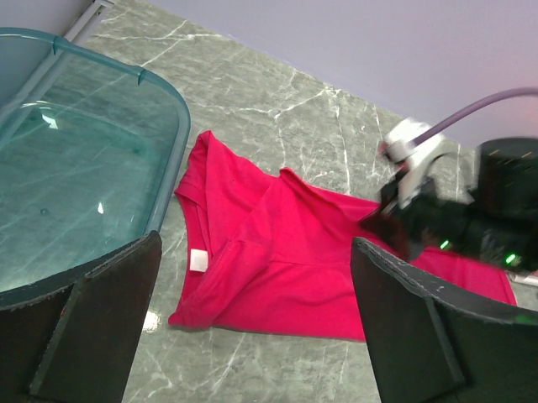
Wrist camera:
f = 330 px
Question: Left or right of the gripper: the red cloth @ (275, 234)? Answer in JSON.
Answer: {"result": "right"}

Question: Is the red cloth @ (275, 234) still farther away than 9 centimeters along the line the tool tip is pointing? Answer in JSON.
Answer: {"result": true}

